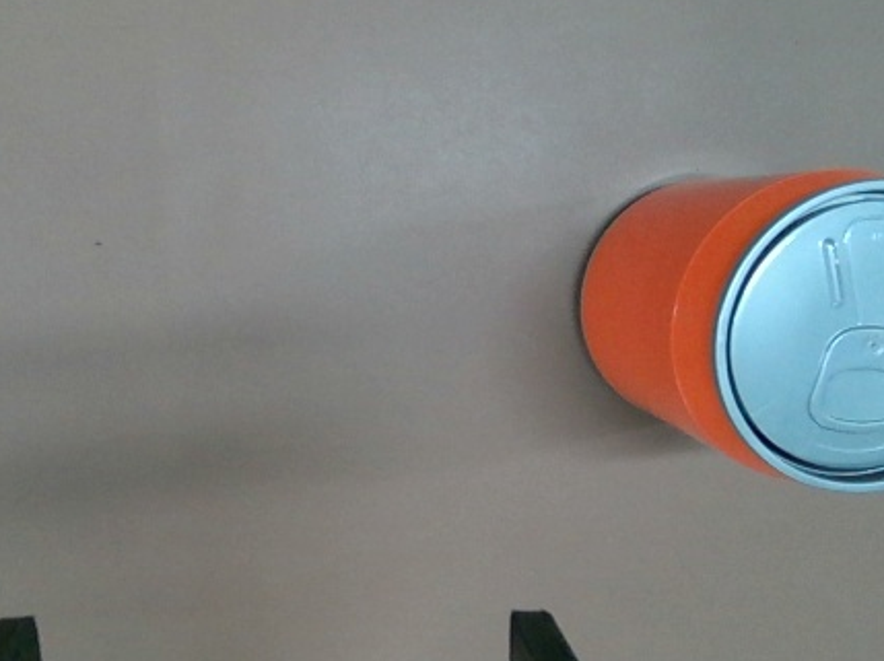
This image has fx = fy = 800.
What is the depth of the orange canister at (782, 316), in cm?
43.8
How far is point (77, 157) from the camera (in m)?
0.60
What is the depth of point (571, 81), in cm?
58.9
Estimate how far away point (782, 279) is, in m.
0.41
